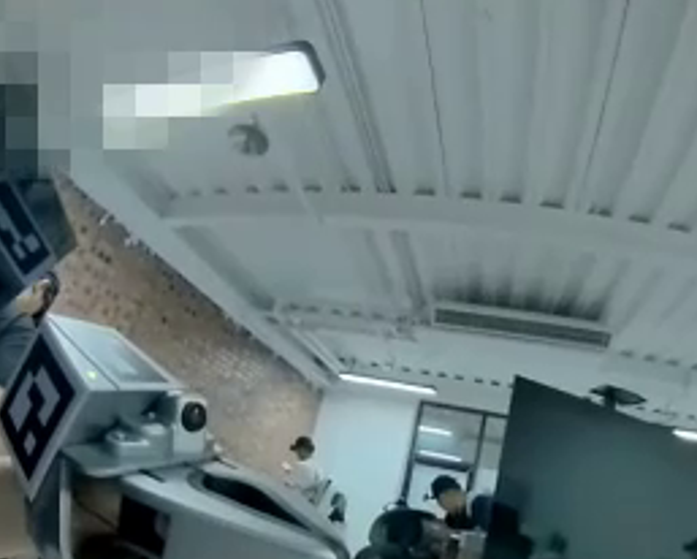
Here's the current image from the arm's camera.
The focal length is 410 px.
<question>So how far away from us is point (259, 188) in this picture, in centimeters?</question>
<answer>Roughly 301.1 cm</answer>
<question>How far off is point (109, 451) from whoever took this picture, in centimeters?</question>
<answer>Roughly 17.0 cm</answer>
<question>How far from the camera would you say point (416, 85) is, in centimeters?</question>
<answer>Roughly 195.8 cm</answer>
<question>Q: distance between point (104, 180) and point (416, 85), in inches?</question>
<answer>Roughly 81.2 in</answer>
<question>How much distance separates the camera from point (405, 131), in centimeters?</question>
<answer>Roughly 222.1 cm</answer>
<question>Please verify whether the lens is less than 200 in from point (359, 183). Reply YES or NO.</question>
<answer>YES</answer>
